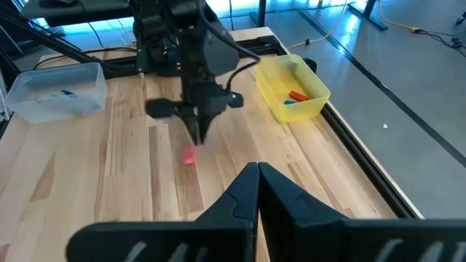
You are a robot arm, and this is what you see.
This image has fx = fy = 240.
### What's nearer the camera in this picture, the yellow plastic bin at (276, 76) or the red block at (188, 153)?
The red block

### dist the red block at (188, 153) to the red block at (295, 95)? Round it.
0.31m

